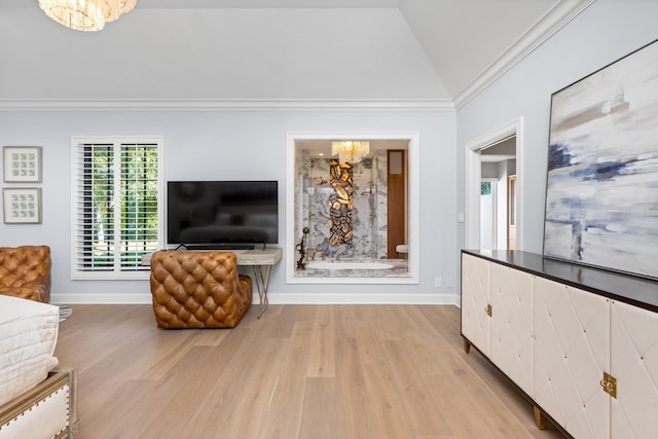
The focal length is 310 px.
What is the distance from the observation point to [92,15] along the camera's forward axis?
6.59 feet

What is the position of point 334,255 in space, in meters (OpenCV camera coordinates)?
(0.14, 0.88, 7.64)

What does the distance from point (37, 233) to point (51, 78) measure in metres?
1.94

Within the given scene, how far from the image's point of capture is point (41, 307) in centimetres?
129

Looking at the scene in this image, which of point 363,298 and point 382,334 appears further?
point 363,298

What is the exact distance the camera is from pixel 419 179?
404 cm

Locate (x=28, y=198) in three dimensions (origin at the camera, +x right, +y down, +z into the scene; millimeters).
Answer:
(-3859, -264, 4020)

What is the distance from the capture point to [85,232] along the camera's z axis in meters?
4.08

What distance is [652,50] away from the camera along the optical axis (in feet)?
4.92

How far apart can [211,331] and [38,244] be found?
286cm

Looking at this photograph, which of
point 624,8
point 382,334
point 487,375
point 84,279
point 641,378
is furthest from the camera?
point 84,279

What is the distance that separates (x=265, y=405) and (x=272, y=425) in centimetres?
19

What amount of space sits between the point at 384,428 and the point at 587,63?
2.47m

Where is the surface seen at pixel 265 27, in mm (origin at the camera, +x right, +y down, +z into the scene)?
(-650, -1978, 3223)

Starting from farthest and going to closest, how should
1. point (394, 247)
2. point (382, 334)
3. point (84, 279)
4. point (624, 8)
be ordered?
point (394, 247) > point (84, 279) > point (382, 334) > point (624, 8)

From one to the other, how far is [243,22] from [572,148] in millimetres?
3103

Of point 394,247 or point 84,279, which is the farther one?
point 394,247

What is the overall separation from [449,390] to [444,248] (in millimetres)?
2267

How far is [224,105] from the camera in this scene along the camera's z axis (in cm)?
402

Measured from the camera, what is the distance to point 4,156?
4016 millimetres

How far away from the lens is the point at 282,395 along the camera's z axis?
6.47 ft

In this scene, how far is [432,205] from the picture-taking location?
13.3ft

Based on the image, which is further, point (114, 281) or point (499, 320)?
point (114, 281)
